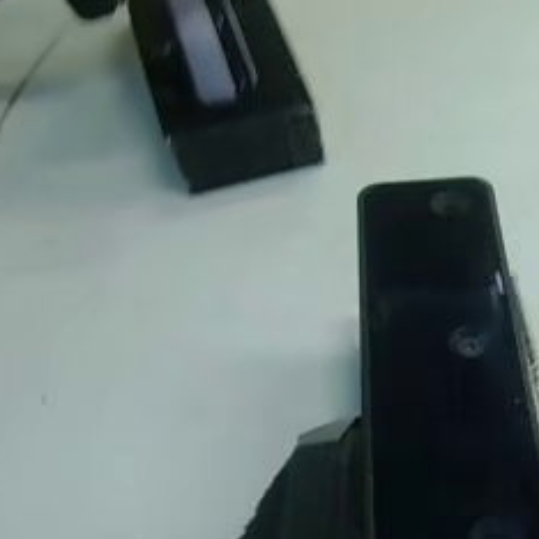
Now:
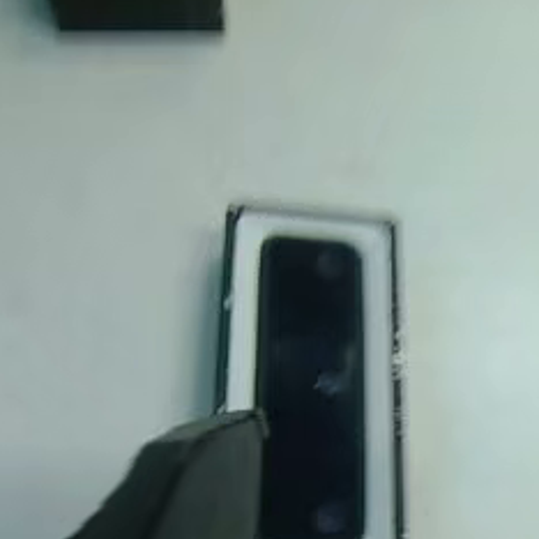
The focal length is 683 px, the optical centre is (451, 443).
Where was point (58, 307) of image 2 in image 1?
[225, 419]
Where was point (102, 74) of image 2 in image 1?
[230, 218]
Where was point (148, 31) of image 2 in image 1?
[261, 173]
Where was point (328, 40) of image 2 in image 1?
[411, 143]
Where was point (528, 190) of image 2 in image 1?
out of view
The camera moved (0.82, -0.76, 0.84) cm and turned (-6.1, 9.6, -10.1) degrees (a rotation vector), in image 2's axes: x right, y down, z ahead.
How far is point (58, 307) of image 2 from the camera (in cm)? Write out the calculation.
Match in image 1: (225, 419)
Lens distortion: small
With the camera's turn undone = (225, 419) rotated by (6.1, -9.6, 10.1) degrees = (101, 288)
Disparity in x = 101 − 58 = 43 px
Pixels from centre = 101 − 451 = -350 px
Depth = (focal length × move right − pixels from centre × move ahead) / disparity = (683 × 0.82 − (-350) × 0.84) / 43 = (560.06 − (-294)) / 43 = 854.06 / 43 = 19.9 cm
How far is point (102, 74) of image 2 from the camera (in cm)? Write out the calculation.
Match in image 1: (230, 218)
Lens distortion: small
With the camera's turn undone = (230, 218) rotated by (6.1, -9.6, 10.1) degrees = (138, 64)
Disparity in x = 138 − 102 = 36 px
Pixels from centre = 138 − 451 = -313 px
Depth = (focal length × move right − pixels from centre × move ahead) / disparity = (683 × 0.82 − (-313) × 0.84) / 36 = (560.06 − (-262.92)) / 36 = 822.98 / 36 = 22.9 cm
